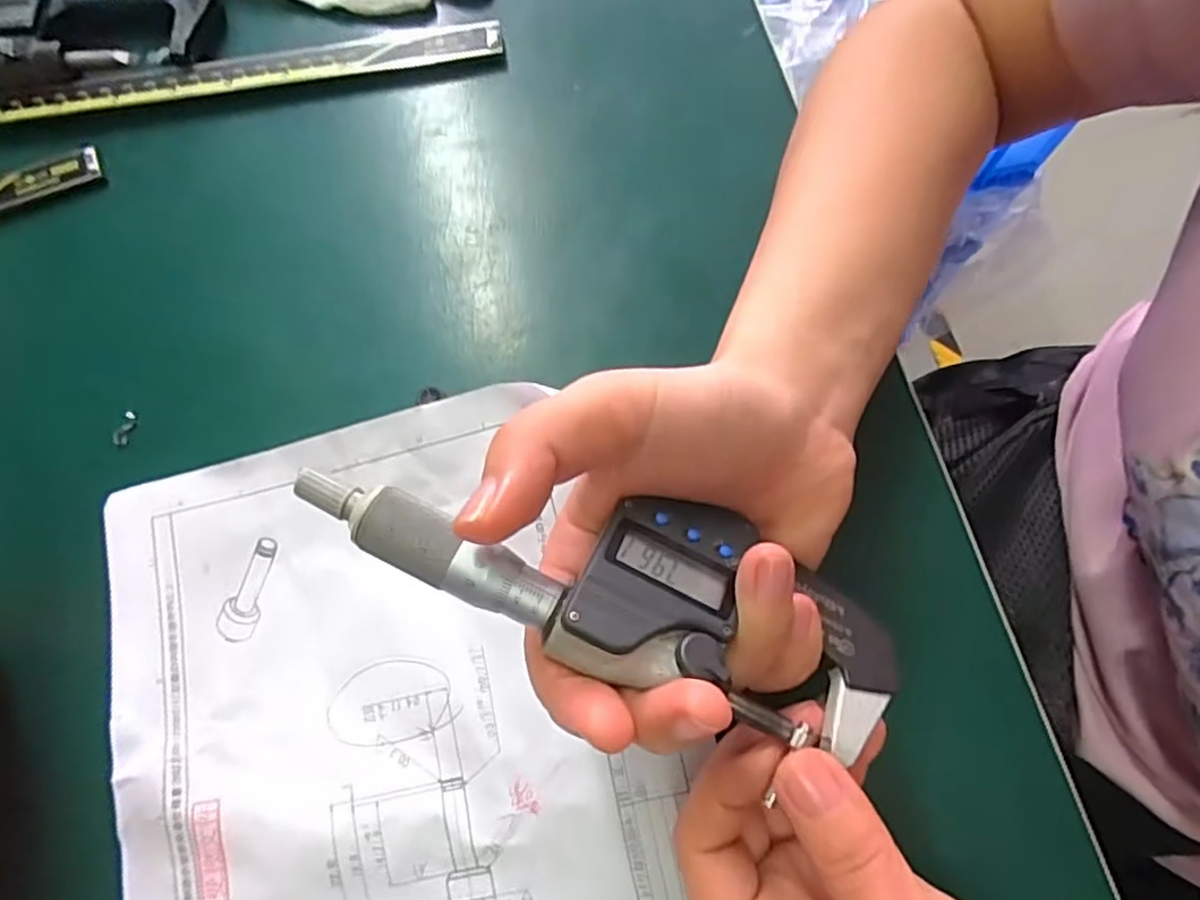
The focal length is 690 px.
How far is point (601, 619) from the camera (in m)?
0.17
